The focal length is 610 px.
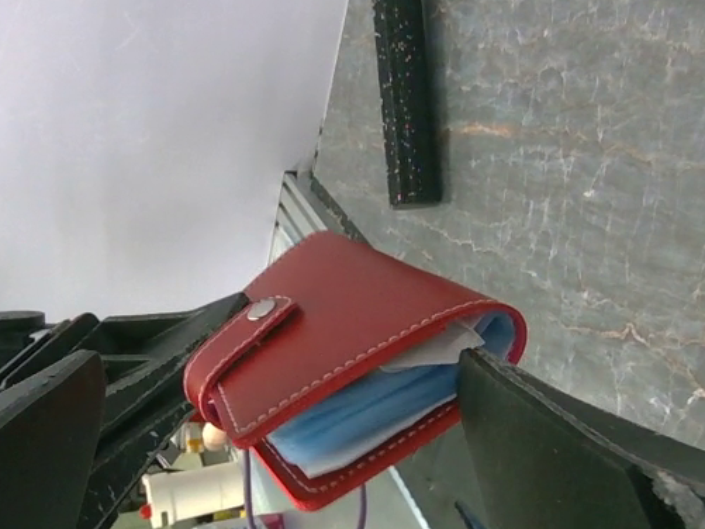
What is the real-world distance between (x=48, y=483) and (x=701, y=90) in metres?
0.325

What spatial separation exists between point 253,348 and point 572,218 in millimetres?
269

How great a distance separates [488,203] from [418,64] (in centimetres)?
12.9

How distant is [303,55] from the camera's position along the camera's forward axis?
0.710 meters

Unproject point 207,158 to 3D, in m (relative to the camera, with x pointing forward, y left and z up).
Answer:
(0.732, 0.178, 0.129)

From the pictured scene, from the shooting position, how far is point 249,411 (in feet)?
0.464

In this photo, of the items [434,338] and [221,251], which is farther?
[221,251]

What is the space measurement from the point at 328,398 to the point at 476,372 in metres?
0.034

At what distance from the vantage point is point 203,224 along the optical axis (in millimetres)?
780

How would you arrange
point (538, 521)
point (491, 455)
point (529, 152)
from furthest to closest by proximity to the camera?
1. point (529, 152)
2. point (491, 455)
3. point (538, 521)

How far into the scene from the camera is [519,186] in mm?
421

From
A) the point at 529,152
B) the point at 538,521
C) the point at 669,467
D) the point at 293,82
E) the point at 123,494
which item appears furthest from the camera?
the point at 293,82

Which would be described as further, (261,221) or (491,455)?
(261,221)

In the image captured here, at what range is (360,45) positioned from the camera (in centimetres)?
60.6

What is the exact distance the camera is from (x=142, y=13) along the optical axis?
61.4 centimetres

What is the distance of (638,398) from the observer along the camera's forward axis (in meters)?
0.343

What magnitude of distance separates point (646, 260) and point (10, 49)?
592 mm

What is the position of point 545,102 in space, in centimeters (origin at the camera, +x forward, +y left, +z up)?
(39.7, -11.8, 10.1)

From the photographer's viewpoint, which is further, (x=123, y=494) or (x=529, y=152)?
(x=529, y=152)

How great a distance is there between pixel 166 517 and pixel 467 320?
0.950 m

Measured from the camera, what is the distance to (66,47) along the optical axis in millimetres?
601

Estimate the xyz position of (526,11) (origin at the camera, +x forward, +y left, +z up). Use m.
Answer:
(0.410, -0.110, 0.162)

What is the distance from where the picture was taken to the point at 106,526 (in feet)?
0.684
